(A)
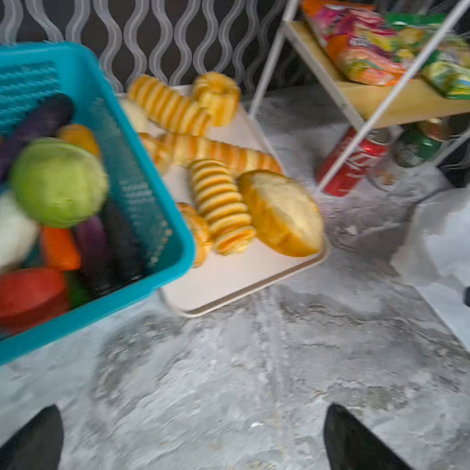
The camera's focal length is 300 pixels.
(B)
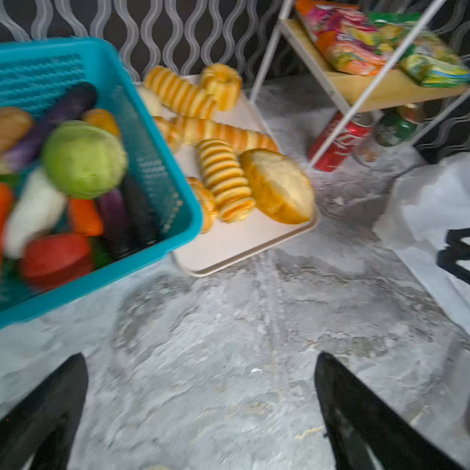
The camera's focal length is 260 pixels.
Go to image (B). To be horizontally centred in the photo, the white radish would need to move right.
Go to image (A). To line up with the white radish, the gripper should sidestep left.
